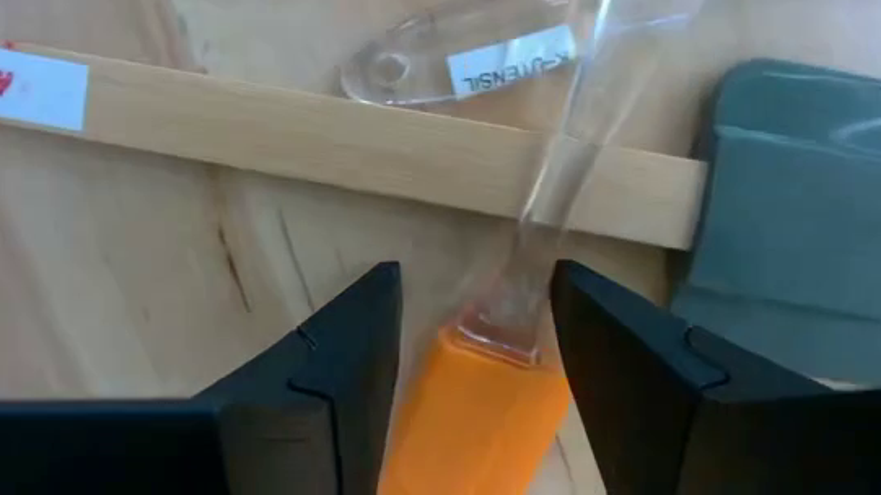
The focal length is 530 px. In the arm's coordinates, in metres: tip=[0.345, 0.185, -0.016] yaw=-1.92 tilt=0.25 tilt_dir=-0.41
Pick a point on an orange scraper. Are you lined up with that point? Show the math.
Orange scraper: at (479, 417)
Going straight down, the gripper lands at: (486, 289)
Offset right in the picture ≈ -0.002 m
Offset up in the picture ≈ -0.020 m
Picture right, in the arm's axes = (cos(yaw), sin(yaw)) = (cos(-1.92), sin(-1.92)) = (-0.342, -0.940)
Picture up, in the arm's axes = (-sin(yaw), cos(yaw)) = (0.940, -0.342)
Move = offset right × picture right + offset up × picture up = -0.002 × (-0.342, -0.940) + (-0.020) × (0.940, -0.342) = (-0.018, 0.009) m
Target = tip + move = (0.345, 0.185) + (-0.018, 0.009) = (0.327, 0.194) m
Distance to move = √((-0.018)² + 0.009²) = 0.02012 m
Lined up (within 0.02 m)? 0.02012 ≥ 0.02, so no
